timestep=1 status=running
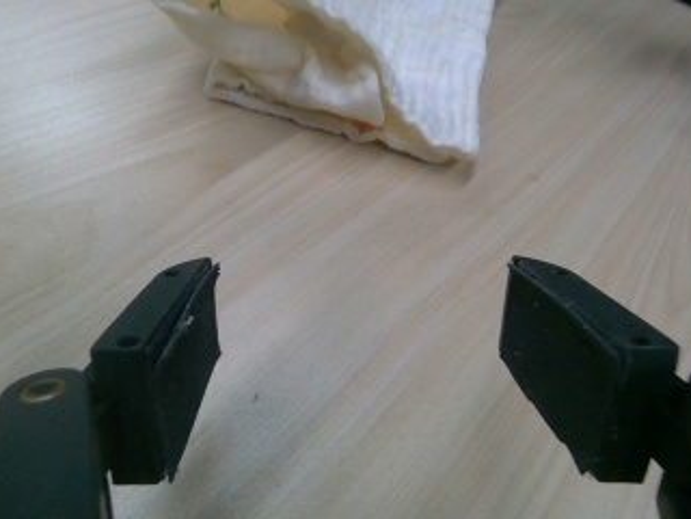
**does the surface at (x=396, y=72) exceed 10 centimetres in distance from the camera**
yes

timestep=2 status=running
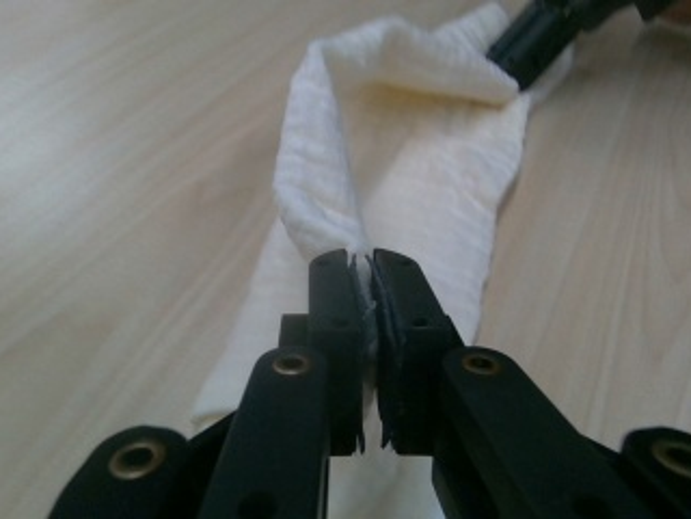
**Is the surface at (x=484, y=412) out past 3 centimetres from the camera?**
yes

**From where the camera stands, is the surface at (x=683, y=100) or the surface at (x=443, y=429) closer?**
the surface at (x=443, y=429)

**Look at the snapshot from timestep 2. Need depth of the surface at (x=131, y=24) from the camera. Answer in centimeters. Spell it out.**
twenty-seven centimetres

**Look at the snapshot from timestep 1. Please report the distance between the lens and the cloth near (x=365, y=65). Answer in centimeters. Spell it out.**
twenty-one centimetres

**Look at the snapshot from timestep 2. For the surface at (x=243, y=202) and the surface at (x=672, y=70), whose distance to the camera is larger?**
the surface at (x=672, y=70)

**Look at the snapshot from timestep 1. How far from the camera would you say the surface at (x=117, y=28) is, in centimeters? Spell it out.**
twenty-three centimetres

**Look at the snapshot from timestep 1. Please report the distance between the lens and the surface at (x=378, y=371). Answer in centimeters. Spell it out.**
fifteen centimetres

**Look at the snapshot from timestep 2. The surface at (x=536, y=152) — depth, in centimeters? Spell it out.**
twenty-three centimetres

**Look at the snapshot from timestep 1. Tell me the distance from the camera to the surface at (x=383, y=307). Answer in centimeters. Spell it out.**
seventeen centimetres

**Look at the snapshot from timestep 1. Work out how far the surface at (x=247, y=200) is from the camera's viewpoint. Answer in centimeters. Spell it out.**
eighteen centimetres

